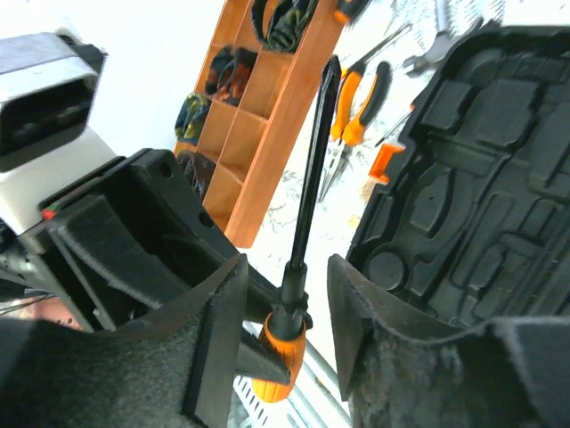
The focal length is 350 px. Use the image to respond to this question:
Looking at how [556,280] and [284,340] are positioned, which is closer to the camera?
[284,340]

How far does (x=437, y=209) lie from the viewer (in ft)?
0.947

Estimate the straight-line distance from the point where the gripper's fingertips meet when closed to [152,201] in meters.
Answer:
0.077

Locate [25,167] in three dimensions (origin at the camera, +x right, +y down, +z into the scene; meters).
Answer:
(-0.110, -0.021, 0.144)

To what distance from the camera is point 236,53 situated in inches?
18.28

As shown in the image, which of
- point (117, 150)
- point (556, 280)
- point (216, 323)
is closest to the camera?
point (216, 323)

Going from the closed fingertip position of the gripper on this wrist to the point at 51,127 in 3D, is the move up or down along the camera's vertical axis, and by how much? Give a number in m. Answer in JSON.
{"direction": "up", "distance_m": 0.055}

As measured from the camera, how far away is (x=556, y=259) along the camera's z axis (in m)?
0.215

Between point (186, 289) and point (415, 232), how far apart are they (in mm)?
219

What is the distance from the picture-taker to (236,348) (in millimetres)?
123

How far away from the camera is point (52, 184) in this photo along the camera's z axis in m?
0.153

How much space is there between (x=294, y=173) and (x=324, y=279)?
0.482 ft

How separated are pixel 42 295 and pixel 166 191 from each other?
2.350 feet

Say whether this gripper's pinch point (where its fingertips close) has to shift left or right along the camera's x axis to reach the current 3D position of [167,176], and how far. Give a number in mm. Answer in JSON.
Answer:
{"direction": "left", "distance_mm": 60}

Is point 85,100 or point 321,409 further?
point 321,409

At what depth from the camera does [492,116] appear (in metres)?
0.262

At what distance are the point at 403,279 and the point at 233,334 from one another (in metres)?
0.223

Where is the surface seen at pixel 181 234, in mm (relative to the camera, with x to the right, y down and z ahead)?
(-55, 9, 178)

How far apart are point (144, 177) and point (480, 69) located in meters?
0.283

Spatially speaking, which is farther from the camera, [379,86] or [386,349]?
[379,86]

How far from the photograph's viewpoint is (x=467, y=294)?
0.261 meters

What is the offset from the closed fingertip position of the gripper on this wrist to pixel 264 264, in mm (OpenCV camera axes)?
(-32, 44, 324)

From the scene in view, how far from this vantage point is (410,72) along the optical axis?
13.42 inches

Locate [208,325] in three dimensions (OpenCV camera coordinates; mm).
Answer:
(-19, 26, 83)

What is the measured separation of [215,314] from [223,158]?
0.439 metres

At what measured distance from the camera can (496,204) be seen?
0.881 ft

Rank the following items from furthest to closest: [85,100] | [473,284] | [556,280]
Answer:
[473,284]
[556,280]
[85,100]
